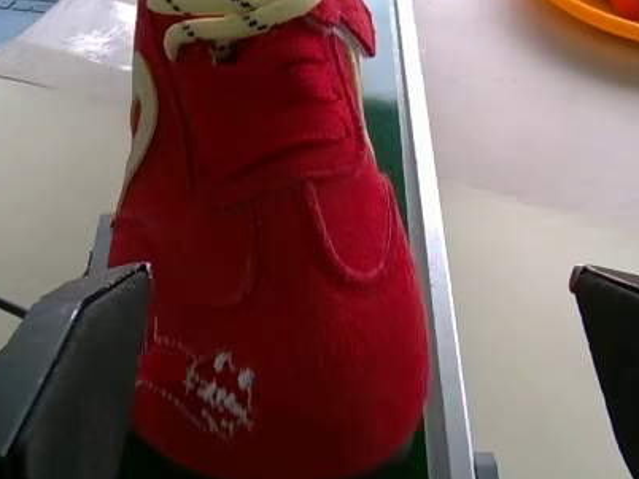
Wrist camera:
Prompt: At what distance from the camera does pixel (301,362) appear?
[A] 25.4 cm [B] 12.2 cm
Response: B

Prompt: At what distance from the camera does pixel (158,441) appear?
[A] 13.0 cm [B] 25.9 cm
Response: A

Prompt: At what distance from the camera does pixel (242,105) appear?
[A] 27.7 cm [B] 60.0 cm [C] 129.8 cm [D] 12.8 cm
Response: D

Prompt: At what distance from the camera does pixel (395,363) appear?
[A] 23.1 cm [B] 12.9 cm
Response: B

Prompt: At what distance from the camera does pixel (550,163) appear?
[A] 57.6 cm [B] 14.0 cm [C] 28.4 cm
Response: C

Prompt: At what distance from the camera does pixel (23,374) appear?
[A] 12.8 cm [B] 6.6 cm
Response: B

